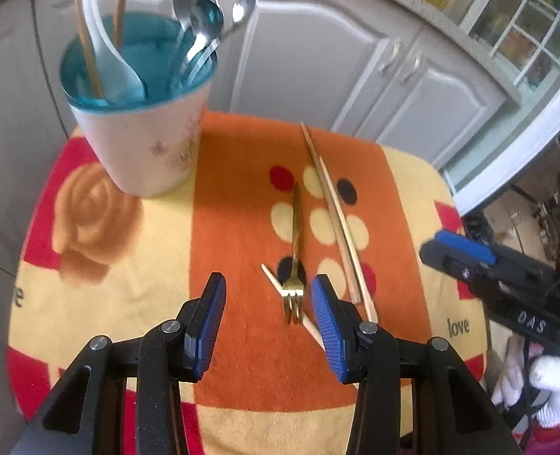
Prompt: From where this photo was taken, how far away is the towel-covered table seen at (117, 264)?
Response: 17.7 centimeters.

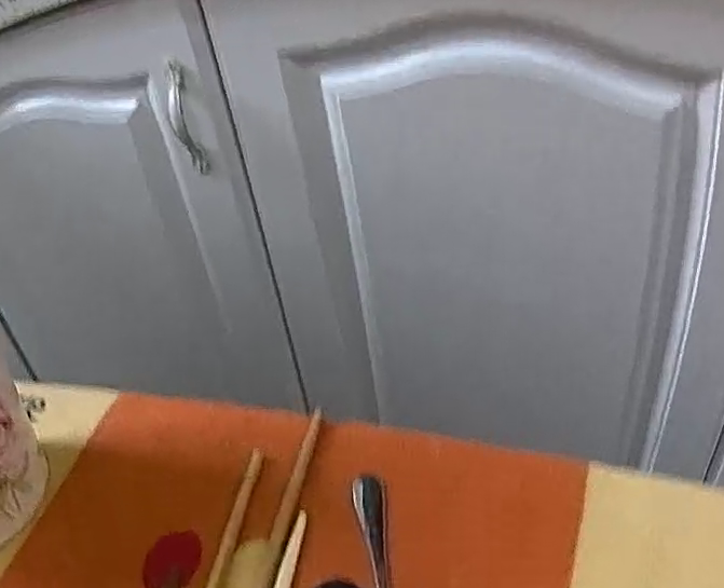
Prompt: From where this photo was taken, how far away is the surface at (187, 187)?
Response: 61.9 centimeters.

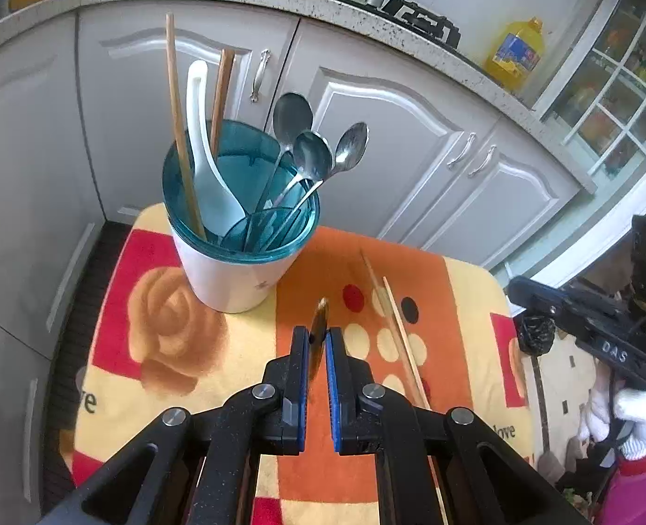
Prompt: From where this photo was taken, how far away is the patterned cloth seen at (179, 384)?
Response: 21.7 centimeters.

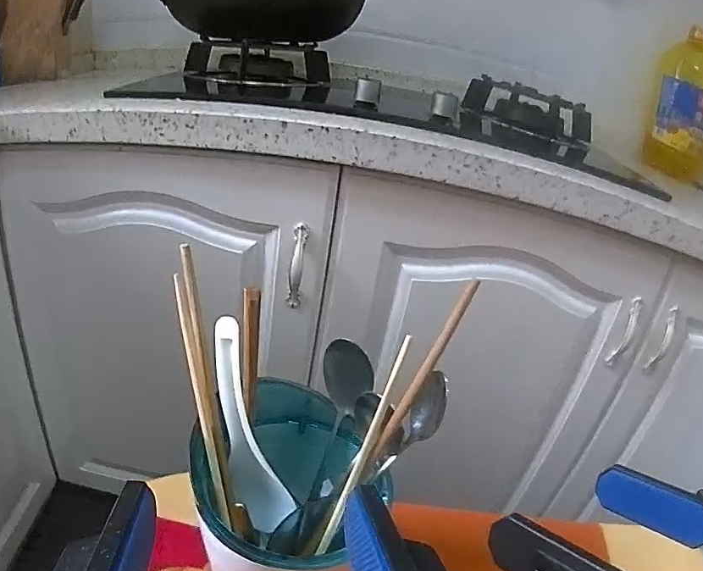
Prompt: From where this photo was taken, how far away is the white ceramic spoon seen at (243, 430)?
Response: 27.7 centimeters.

